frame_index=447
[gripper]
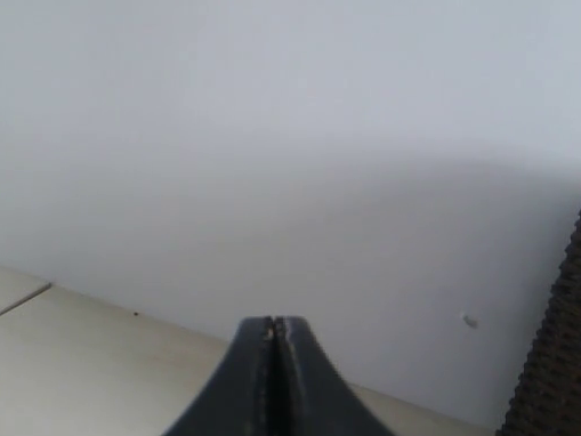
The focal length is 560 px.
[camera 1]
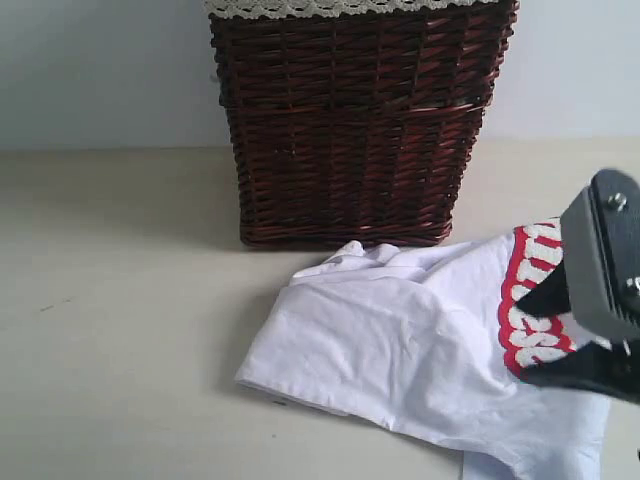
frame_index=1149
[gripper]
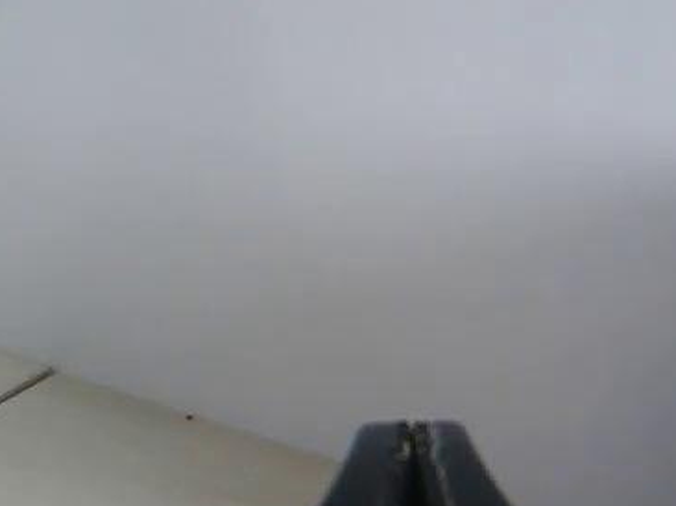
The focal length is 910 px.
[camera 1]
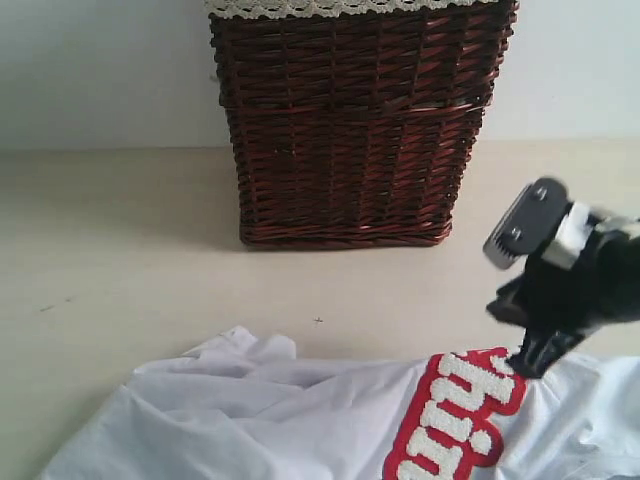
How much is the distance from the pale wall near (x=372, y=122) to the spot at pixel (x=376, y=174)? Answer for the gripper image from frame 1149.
Around 0.038 m.
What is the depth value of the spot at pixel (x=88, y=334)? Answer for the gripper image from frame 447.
Somewhere near 0.660 m.
